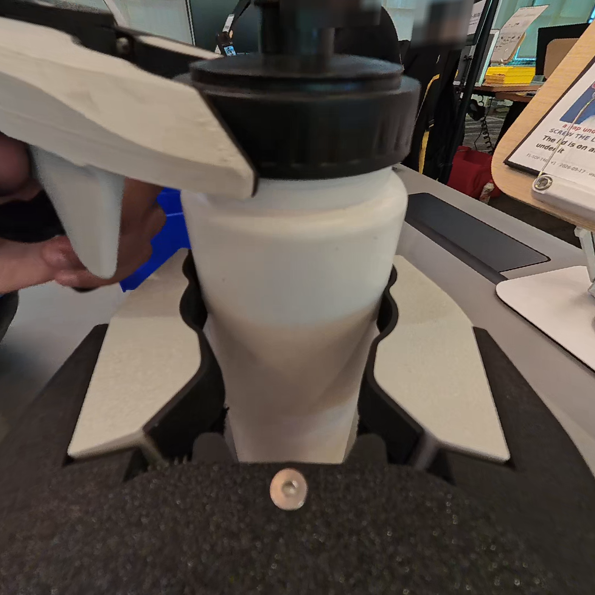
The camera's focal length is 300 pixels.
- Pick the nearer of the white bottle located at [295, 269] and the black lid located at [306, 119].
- The black lid, it seems.
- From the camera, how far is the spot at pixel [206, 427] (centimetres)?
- That's 7.7 centimetres.
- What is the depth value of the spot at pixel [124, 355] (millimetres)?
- Approximately 77 millimetres.
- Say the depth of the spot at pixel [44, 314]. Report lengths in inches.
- Approximately 12.1 inches.
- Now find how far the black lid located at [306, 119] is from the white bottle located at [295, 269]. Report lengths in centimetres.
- It comes to 3.4 centimetres.
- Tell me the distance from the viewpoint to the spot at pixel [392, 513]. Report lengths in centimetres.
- 4.9 centimetres from the camera.
